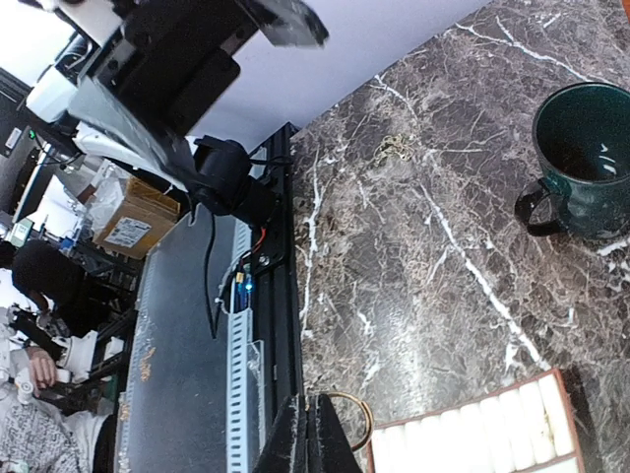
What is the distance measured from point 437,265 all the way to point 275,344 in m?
0.210

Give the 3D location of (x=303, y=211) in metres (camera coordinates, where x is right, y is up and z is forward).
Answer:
(-0.003, 0.036, 0.463)

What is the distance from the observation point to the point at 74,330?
2192mm

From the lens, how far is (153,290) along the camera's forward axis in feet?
2.343

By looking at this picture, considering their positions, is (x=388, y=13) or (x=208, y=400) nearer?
(x=208, y=400)

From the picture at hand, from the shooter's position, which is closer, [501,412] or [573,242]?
[501,412]

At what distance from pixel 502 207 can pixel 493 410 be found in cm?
17.2

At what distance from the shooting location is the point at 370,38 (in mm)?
486

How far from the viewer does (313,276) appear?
39.2 centimetres

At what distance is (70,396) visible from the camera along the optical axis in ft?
2.446

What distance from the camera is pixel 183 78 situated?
160 mm

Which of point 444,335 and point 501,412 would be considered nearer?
point 501,412

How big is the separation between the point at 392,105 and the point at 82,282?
2.638 meters

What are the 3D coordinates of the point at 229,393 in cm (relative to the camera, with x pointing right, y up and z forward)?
(-9.6, -19.7, 38.9)

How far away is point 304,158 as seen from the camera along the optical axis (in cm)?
52.4

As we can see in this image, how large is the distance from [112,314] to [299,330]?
8.568 ft

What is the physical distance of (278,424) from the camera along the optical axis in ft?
0.246

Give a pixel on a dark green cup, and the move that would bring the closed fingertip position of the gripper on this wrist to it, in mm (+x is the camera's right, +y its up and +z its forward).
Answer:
(576, 212), offset (179, 68, 80)
